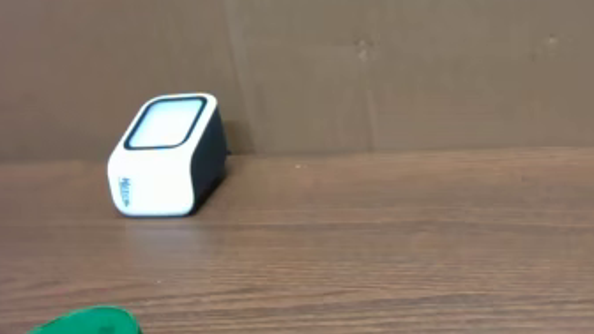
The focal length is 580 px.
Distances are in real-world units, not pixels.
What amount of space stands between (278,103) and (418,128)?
0.534 ft

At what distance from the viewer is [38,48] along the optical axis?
75.6cm

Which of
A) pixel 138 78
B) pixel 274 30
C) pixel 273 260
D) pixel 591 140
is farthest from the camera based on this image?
pixel 138 78

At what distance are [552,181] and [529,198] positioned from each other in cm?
4.1

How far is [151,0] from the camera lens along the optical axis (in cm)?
66.9

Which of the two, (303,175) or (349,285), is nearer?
(349,285)

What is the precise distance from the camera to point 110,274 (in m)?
0.507

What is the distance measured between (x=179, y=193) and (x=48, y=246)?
0.133m

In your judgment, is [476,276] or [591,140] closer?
[476,276]

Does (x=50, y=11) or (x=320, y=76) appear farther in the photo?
(x=50, y=11)

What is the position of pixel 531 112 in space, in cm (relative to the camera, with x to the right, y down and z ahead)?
(24.3, -5.7, 56.9)

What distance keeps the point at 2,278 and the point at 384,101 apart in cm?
39.9

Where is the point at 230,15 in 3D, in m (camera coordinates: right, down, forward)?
(-0.069, -0.165, 0.641)

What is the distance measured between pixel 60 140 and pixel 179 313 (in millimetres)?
463

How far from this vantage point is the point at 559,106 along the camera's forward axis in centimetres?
55.6

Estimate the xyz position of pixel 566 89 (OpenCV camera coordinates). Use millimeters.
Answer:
(271, -79, 547)

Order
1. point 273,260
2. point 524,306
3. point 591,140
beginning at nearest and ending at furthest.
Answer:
1. point 524,306
2. point 273,260
3. point 591,140

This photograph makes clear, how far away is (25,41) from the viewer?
759 mm

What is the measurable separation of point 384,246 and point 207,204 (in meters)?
0.210

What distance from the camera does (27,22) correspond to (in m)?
0.744

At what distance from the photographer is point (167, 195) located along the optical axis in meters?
0.575

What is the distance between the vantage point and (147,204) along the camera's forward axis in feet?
1.920

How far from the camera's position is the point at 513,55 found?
0.551m
